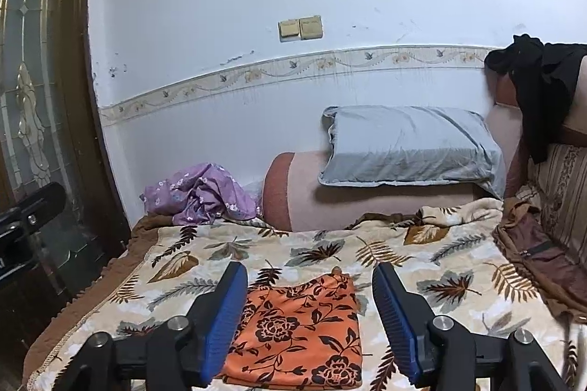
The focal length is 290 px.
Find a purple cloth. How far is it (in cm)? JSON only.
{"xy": [199, 193], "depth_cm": 93.3}
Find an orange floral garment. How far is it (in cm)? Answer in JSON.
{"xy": [297, 335], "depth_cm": 47.1}
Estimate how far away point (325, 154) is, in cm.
110.1
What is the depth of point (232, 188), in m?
0.965
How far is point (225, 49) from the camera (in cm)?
107.8
